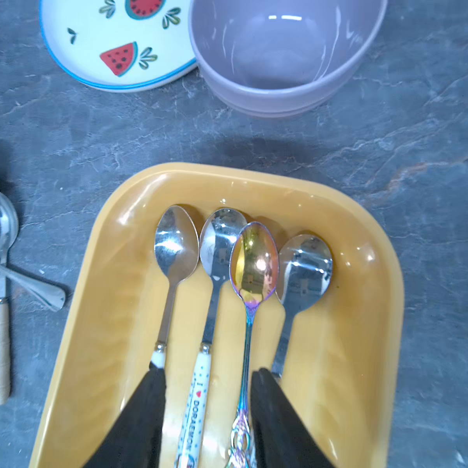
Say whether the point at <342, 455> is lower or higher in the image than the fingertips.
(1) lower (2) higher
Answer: (1)
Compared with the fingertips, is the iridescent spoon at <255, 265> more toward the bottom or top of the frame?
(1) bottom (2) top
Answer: (2)
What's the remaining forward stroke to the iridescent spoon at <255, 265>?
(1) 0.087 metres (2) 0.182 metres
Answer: (1)
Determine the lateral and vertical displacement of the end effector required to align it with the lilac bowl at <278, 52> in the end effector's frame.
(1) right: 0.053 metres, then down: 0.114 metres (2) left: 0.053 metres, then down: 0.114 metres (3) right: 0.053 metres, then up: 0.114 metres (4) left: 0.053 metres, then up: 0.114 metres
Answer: (3)
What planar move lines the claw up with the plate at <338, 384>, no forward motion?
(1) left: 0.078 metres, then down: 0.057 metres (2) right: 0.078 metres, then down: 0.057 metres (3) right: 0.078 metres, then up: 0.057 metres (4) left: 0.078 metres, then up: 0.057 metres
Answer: (2)
